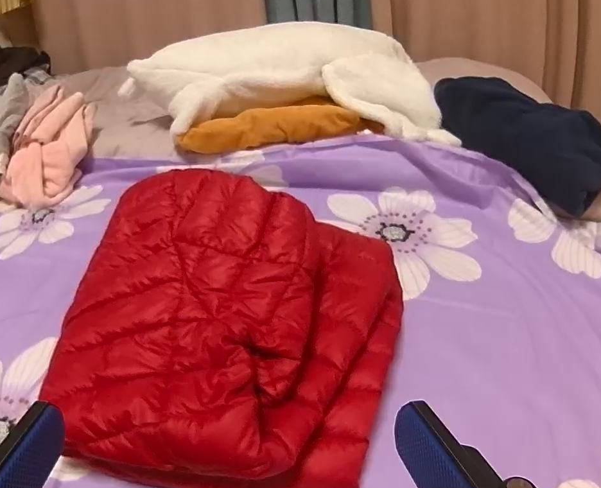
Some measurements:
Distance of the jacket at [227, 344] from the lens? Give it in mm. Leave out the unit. 217
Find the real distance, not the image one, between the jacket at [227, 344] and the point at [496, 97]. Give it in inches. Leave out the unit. 23.7
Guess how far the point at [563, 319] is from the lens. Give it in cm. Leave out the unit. 37.1
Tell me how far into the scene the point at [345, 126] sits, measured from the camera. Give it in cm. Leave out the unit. 60.0
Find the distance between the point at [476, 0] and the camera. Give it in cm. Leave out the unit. 107.3
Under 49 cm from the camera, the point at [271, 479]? yes
